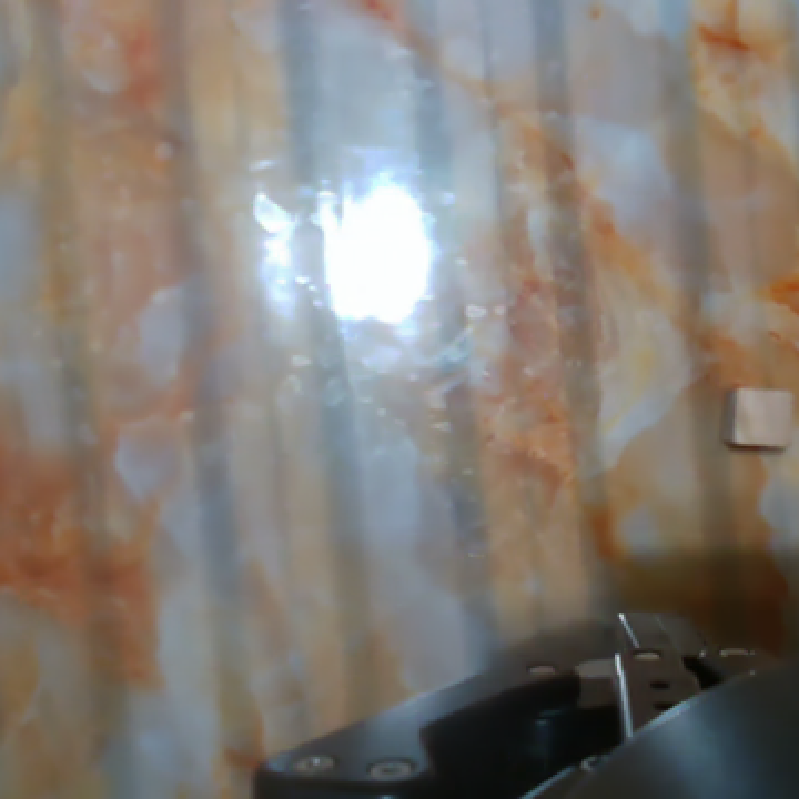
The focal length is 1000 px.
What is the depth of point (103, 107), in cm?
36.3
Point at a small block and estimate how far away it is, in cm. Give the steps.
Position in the image: (762, 407)
Edges: (726, 418), (791, 418)
Apparent size = 791 - 726 = 65 px
Real size ≈ 2.2 cm
Depth = focal length × real size / apparent size = 1000 × 2.2 / 65 = 33.8 cm
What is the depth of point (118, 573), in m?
0.364
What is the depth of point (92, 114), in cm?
36.3
